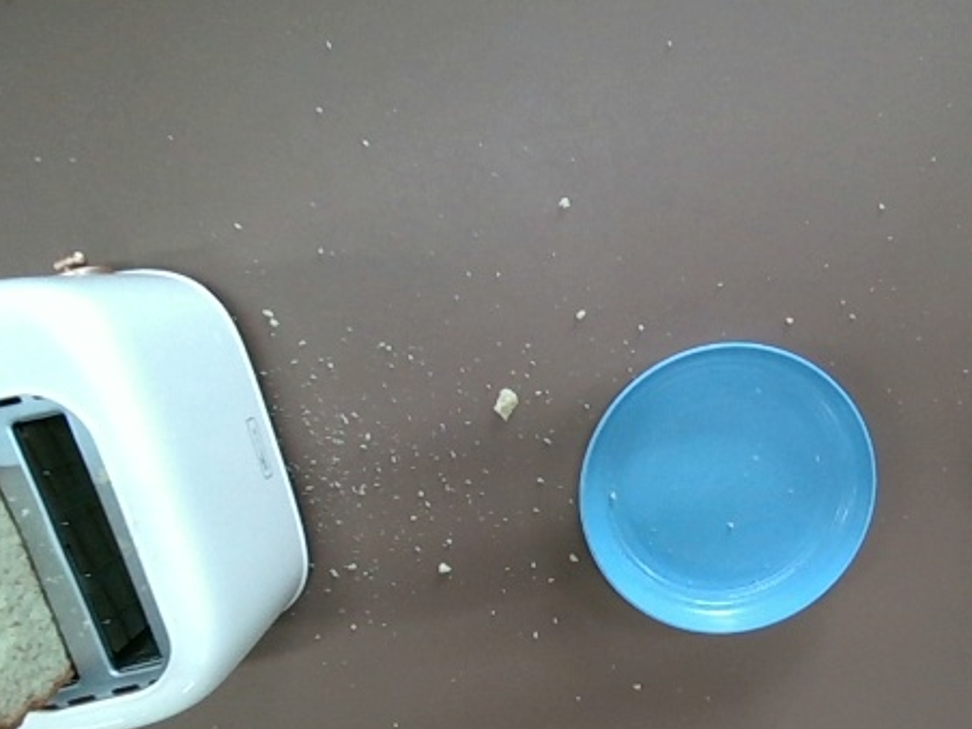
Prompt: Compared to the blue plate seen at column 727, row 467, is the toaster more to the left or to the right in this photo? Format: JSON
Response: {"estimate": "left"}

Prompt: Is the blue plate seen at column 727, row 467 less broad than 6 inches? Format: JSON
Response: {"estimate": false}

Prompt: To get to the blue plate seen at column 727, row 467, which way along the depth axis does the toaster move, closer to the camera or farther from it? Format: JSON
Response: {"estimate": "farther"}

